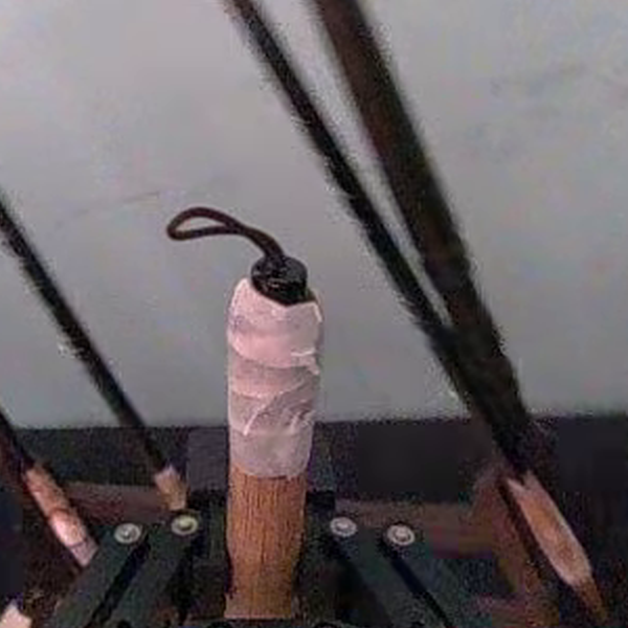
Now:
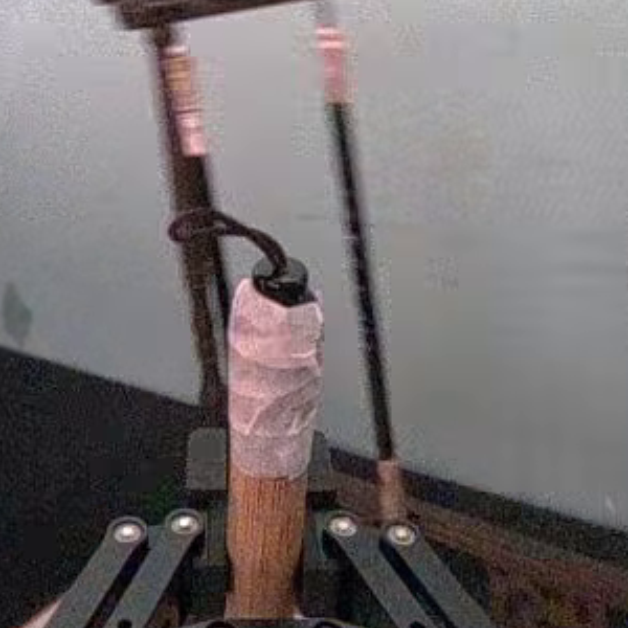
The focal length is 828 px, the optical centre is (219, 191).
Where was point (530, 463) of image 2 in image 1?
[370, 382]
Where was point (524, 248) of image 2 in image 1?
[279, 175]
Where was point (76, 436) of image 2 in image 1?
out of view
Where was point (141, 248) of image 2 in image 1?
out of view
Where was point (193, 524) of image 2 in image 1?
on the gripper
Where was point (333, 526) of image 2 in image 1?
on the gripper
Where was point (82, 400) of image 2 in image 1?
out of view
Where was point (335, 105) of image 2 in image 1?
out of view
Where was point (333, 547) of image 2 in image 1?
on the gripper
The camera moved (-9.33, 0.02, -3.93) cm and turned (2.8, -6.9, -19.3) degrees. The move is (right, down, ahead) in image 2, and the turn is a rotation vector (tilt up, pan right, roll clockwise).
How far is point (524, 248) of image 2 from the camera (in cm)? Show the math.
Same point in image 1: (279, 175)
Lens distortion: small
With the camera's turn undone = (279, 175) rotated by (-2.8, 6.9, 19.3) degrees = (374, 253)
Parallax in x = 374 - 524 = -150 px
Pixels from centre = 374 - 219 = 155 px
Depth = (focal length * move right - pixels from centre * move ahead) / parallax = (828 * (-9.33) - 155 * (-3.93)) / (-150) = (-7725.24 - (-609.15)) / (-150) = -7116.09 / (-150) = 47.4 cm
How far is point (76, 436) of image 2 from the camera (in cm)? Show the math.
Same point in image 1: out of view, so can't triangulate
Depth ~ 70.8 cm
